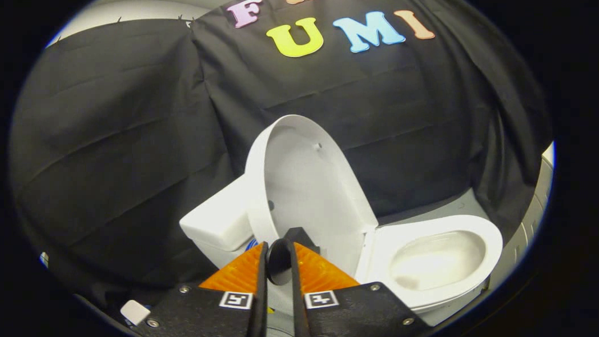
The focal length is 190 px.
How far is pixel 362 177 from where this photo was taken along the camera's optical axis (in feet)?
3.220

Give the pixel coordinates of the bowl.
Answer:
(435,261)

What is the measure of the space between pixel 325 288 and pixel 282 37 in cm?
119.6

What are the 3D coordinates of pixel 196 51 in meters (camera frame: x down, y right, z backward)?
(-0.858, -0.633, -0.828)

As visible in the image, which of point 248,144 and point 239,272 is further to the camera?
point 248,144

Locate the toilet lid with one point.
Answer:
[306,181]

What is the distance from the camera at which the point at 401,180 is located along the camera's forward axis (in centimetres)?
95.1

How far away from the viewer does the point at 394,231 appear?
428 mm

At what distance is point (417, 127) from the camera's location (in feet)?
2.757

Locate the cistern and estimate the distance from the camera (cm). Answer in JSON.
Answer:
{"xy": [217, 221], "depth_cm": 18.3}

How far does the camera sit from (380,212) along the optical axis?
1042 mm

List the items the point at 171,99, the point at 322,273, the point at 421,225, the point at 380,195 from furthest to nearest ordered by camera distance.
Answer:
1. the point at 380,195
2. the point at 171,99
3. the point at 421,225
4. the point at 322,273

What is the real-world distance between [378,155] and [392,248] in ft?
2.155

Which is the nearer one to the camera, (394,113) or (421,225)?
(421,225)

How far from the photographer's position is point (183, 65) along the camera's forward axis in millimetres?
771

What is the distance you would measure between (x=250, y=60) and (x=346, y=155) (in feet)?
2.629

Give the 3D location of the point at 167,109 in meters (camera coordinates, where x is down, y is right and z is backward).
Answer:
(-0.344, -0.658, -0.728)

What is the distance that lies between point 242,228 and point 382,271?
13.22 inches

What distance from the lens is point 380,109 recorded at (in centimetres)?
85.5

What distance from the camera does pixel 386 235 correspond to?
42.7 centimetres
